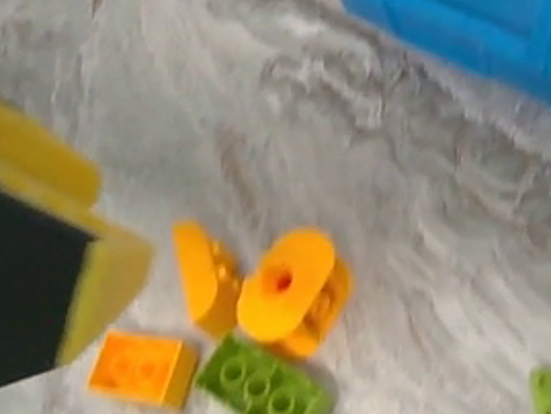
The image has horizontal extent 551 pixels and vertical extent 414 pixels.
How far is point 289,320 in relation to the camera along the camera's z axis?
399 mm

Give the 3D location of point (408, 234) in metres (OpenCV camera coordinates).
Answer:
(0.073, 0.015, 0.433)

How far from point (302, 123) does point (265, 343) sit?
146mm

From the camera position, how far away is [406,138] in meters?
0.465

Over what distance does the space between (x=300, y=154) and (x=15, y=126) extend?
0.244m

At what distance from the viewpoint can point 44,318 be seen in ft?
0.672

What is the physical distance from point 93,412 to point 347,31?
0.912 feet

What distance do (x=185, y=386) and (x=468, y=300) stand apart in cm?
15.4

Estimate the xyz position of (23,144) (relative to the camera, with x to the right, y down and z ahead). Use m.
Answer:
(-0.079, -0.020, 0.267)

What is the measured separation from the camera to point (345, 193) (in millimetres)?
462

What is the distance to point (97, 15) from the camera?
629 millimetres

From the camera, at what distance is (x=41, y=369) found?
0.691ft

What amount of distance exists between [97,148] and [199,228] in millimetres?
140

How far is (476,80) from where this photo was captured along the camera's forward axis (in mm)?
466

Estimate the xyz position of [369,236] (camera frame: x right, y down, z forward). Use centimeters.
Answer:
(5.3, 1.6, 44.2)

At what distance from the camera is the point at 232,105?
529 millimetres

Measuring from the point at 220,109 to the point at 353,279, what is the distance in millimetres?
162

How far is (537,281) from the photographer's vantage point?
1.286 ft
